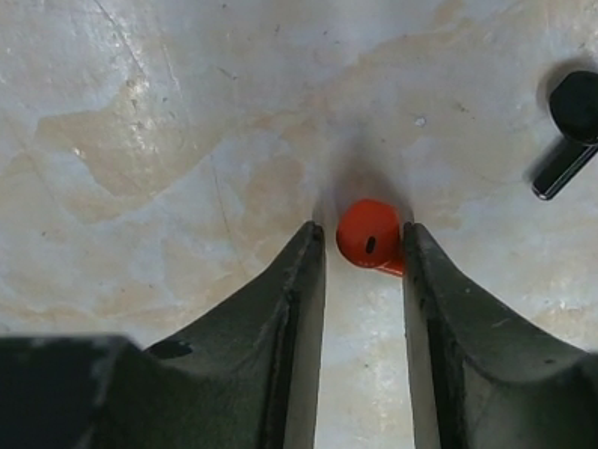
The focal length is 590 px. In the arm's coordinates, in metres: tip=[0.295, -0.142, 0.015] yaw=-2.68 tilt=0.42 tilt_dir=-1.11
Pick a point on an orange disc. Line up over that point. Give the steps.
Orange disc: pixel (369, 231)
Spot straight below the gripper: (365, 239)
Error right in the picture ≈ 0.001 m
Error up in the picture ≈ 0.007 m
Picture right, in the arm's axes = (cos(yaw), sin(yaw)) = (cos(-2.68), sin(-2.68)) = (-0.895, -0.445)
Picture up, in the arm's axes = (-sin(yaw), cos(yaw)) = (0.445, -0.895)
Move = error right * picture right + error up * picture up = 0.001 * (-0.895, -0.445) + 0.007 * (0.445, -0.895) = (0.002, -0.007) m
Goal = tip + move = (0.295, -0.142) + (0.002, -0.007) = (0.297, -0.149) m
Length of the move = sqrt(0.002^2 + (-0.007)^2) = 0.007 m
Lined up already (within 0.02 m)? 0.007 < 0.02, so yes
